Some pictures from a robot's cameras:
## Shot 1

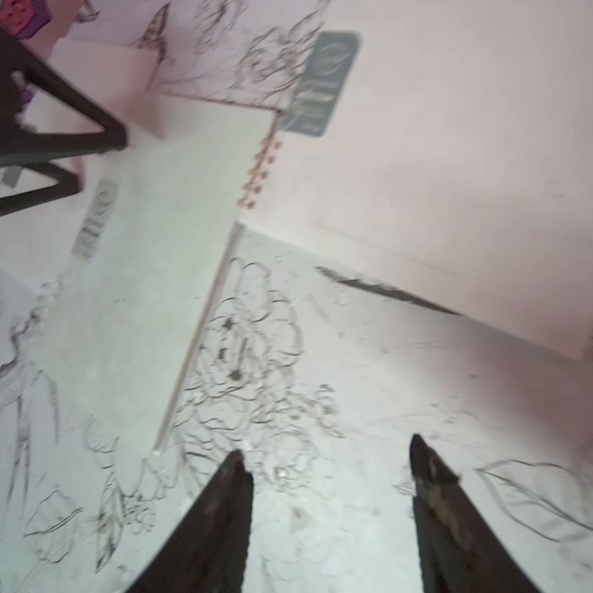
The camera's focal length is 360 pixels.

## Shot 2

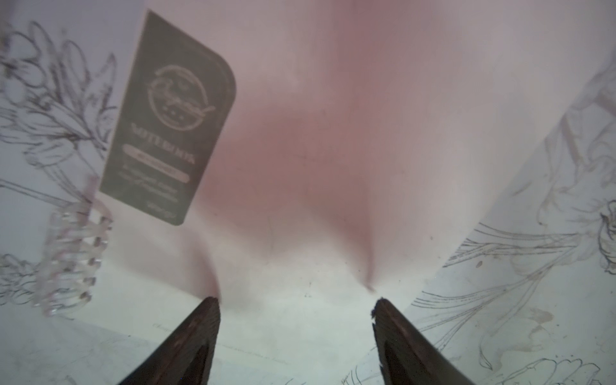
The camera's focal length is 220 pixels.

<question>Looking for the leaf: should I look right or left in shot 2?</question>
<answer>left</answer>
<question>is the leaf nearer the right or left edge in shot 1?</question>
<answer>left</answer>
